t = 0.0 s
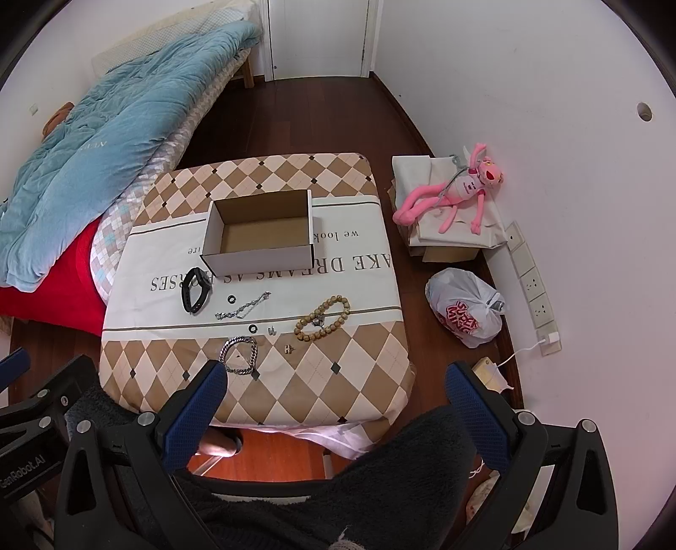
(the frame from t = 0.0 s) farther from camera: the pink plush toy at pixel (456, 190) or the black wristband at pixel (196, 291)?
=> Of the pink plush toy at pixel (456, 190) and the black wristband at pixel (196, 291), the more distant from the viewpoint is the pink plush toy.
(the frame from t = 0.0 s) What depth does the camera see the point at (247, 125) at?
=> By my estimate, the point at (247, 125) is 1371 mm from the camera.
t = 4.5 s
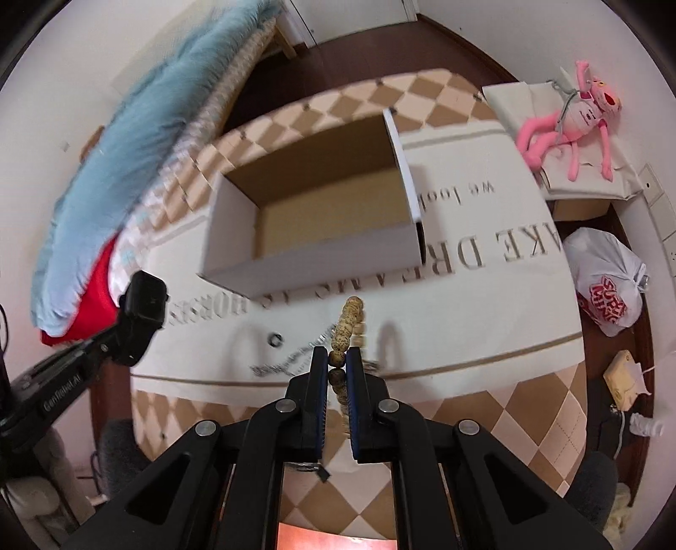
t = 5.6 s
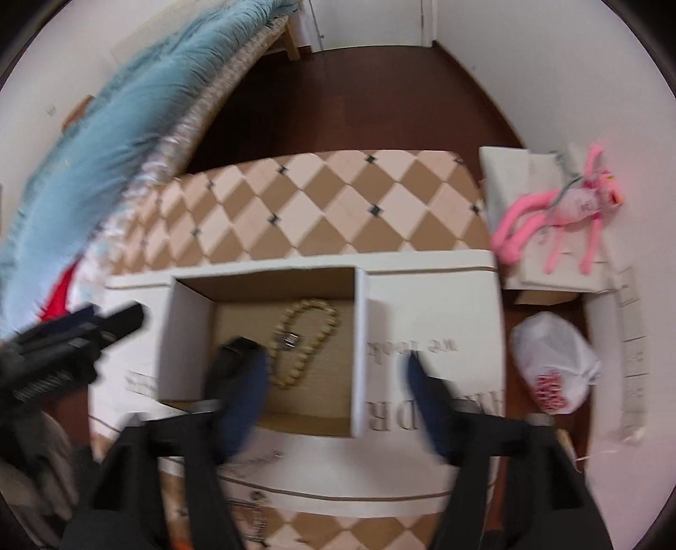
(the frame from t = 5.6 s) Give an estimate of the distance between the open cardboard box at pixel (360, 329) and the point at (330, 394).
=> Measured in 3D, the distance from the open cardboard box at pixel (360, 329) to the point at (330, 394) is 91 mm.
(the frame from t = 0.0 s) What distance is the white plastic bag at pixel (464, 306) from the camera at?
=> The white plastic bag at pixel (464, 306) has a depth from the camera of 720 mm.
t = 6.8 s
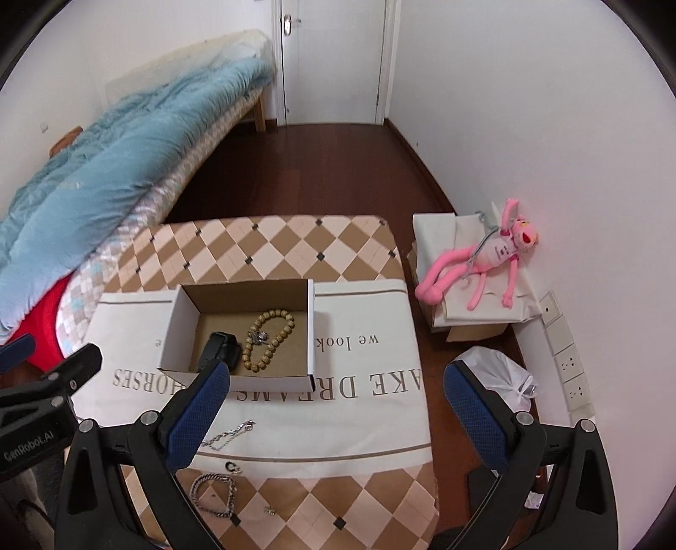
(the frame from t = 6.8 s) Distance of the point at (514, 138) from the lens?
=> By my estimate, the point at (514, 138) is 602 mm from the camera.
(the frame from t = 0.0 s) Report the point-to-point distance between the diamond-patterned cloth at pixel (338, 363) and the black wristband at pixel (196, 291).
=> Taking depth into account, the diamond-patterned cloth at pixel (338, 363) and the black wristband at pixel (196, 291) are 272 mm apart.
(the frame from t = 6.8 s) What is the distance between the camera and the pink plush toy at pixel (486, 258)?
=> Seen from the camera, the pink plush toy at pixel (486, 258) lies at a depth of 701 mm.
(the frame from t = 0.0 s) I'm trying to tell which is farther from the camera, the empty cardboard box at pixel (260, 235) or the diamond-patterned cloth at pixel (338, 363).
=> Seen from the camera, of the empty cardboard box at pixel (260, 235) and the diamond-patterned cloth at pixel (338, 363) the further one is the empty cardboard box.
